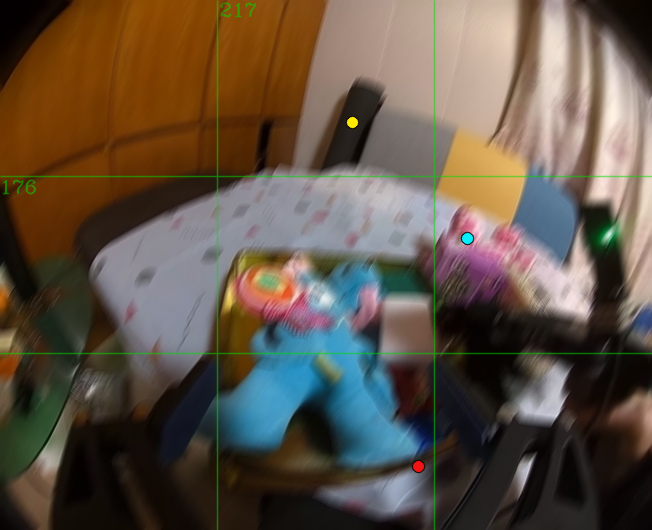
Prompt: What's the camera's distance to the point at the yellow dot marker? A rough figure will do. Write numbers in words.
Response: one hundred five centimetres

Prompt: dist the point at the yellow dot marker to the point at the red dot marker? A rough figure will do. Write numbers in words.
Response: one hundred thirty-one centimetres

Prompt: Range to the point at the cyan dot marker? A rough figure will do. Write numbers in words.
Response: forty-one centimetres

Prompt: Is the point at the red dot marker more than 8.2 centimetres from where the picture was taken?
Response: yes

